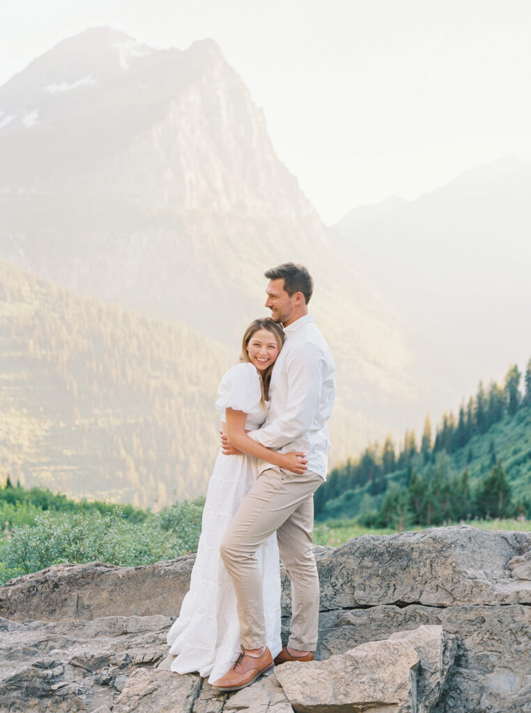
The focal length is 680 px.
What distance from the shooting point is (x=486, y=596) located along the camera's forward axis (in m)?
5.90

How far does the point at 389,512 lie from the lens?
25828 mm

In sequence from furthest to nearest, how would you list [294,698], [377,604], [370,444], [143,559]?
[370,444]
[143,559]
[377,604]
[294,698]

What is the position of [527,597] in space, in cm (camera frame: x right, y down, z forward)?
(224, 206, 578)

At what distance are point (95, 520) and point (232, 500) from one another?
8131 millimetres

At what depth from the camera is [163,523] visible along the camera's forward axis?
14.6 metres

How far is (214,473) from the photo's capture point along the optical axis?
535 centimetres

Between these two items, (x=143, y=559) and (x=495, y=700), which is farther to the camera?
(x=143, y=559)

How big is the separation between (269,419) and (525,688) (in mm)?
2889

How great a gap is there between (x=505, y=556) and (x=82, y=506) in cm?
1585

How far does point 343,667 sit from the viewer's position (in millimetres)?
4902

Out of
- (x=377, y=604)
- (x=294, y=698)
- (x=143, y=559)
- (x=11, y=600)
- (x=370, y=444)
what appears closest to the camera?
(x=294, y=698)

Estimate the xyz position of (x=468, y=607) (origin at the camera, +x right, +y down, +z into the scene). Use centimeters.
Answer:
(177, 219, 589)

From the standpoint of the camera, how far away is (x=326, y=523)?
26.1m

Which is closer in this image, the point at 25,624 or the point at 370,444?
the point at 25,624

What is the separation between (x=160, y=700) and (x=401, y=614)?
2.35 meters

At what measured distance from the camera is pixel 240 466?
207 inches

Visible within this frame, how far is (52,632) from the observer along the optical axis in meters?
7.00

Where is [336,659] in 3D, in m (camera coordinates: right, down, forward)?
(0.53, 2.24, 5.00)

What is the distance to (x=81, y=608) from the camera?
7.87 m

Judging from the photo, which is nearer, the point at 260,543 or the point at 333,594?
the point at 260,543

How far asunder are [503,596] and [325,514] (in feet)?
107

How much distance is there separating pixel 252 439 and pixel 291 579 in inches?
49.0
